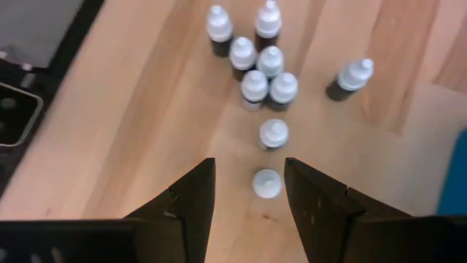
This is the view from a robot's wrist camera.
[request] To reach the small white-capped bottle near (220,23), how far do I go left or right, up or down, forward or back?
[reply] Left: 1.9 centimetres, then up: 6.8 centimetres, then forward: 7.9 centimetres.
